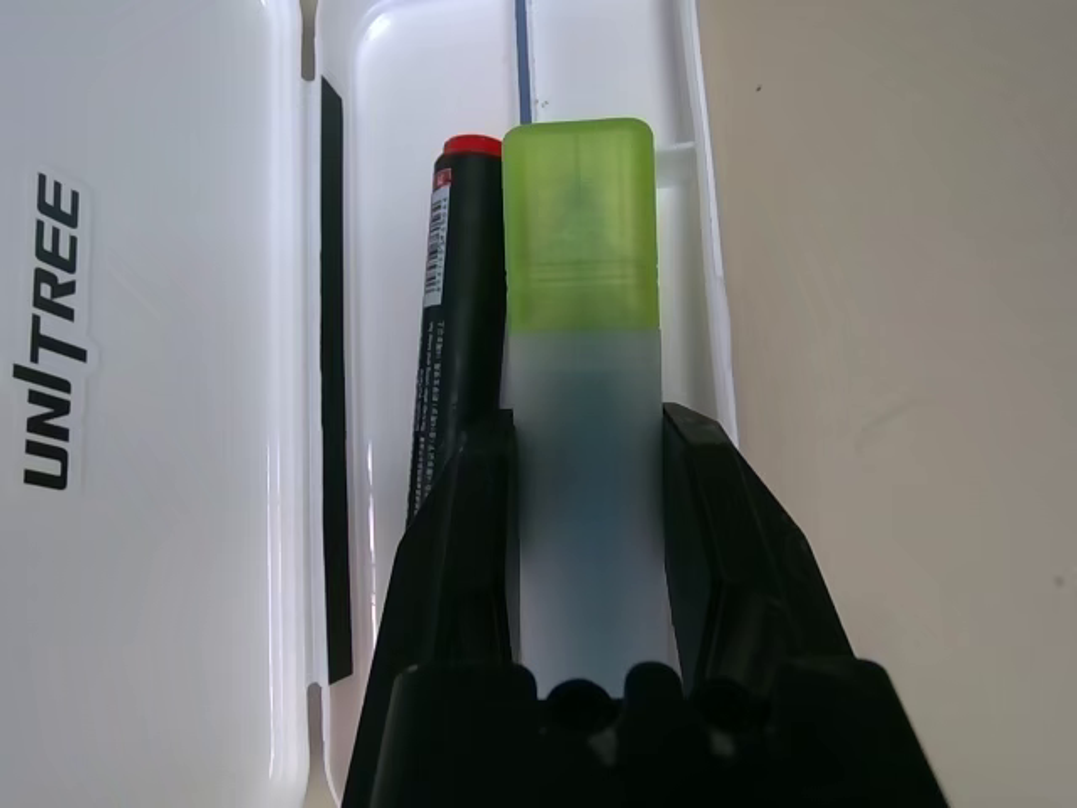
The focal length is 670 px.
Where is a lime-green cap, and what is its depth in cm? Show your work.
Pixel: (581, 223)
Edges: (578, 122), (583, 329)
Span in pixels = √((583 - 578)² + (329 - 122)²) = 207 px
Real span ≈ 3.4 cm
Distance = focal length × real span / span in pixels = 670 × 3.4 / 207 = 11.0 cm
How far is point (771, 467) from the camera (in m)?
0.14
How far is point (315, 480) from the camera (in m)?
0.15
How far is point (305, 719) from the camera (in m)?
0.14
